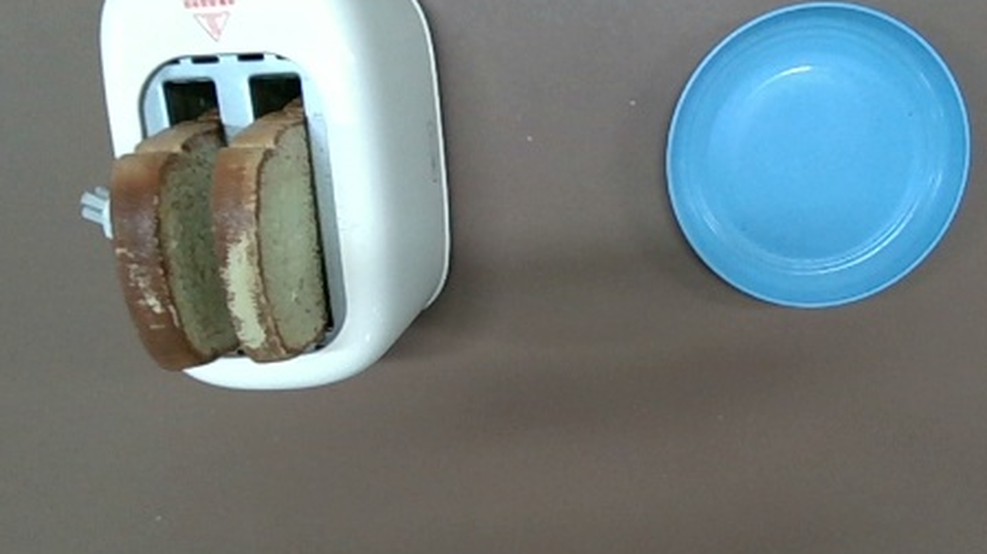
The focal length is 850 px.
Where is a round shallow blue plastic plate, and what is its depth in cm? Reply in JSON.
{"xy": [818, 135], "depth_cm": 56.7}
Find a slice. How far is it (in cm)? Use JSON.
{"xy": [260, 196], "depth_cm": 35.4}
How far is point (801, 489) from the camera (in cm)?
63.4
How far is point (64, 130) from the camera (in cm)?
56.6
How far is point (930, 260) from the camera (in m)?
0.593
